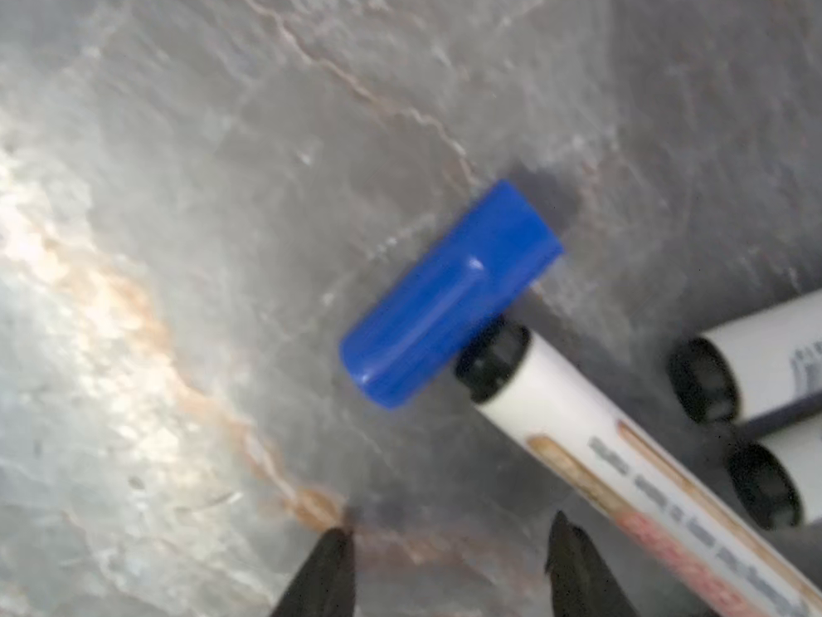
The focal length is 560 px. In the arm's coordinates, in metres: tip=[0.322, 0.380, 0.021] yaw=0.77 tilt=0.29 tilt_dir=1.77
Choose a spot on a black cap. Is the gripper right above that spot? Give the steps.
Black cap: at (700, 375)
Spot straight below the gripper: (440, 532)
Gap right in the picture ≈ 0.041 m
Gap up in the picture ≈ 0.030 m
Picture right, in the arm's axes = (cos(yaw), sin(yaw)) = (cos(0.77), sin(0.77)) = (0.718, 0.696)
Picture up, in the arm's axes = (-sin(yaw), cos(yaw)) = (-0.696, 0.718)
Move = gap right × picture right + gap up × picture up = 0.041 × (0.718, 0.696) + 0.030 × (-0.696, 0.718) = (0.009, 0.050) m
Goal = tip + move = (0.322, 0.380) + (0.009, 0.050) = (0.331, 0.430) m
Length of the move = √(0.009² + 0.050²) = 0.051 m
Lined up (within 0.02 m)? 0.051 ≥ 0.02, so no
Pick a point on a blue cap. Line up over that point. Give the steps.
Blue cap: at (501, 247)
Spot straight below the gripper: (440, 532)
Gap right in the picture ≈ 0.008 m
Gap up in the picture ≈ 0.051 m
Picture right, in the arm's axes = (cos(yaw), sin(yaw)) = (cos(0.77), sin(0.77)) = (0.718, 0.696)
Picture up, in the arm's axes = (-sin(yaw), cos(yaw)) = (-0.696, 0.718)
Move = gap right × picture right + gap up × picture up = 0.008 × (0.718, 0.696) + 0.051 × (-0.696, 0.718) = (-0.030, 0.042) m
Goal = tip + move = (0.322, 0.380) + (-0.030, 0.042) = (0.292, 0.422) m
Length of the move = √((-0.030)² + 0.042²) = 0.052 m
Lined up before the move (within 0.02 m)? 0.052 ≥ 0.02, so no
